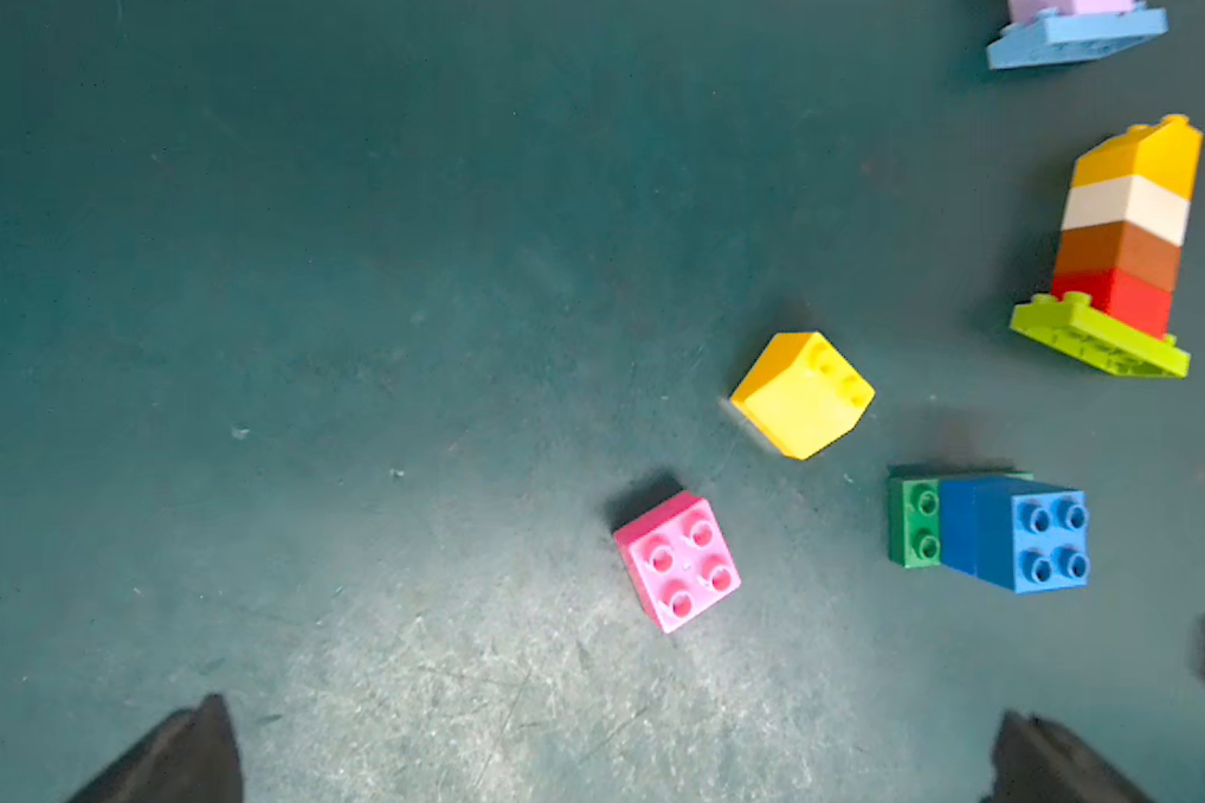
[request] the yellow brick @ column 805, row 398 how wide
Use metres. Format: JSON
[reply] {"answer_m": 0.038}
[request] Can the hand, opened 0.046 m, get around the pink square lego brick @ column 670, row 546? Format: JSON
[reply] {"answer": true}
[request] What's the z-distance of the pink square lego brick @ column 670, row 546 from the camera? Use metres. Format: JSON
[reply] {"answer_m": 0.262}
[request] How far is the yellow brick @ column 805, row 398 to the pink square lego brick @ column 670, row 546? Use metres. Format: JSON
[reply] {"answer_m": 0.066}
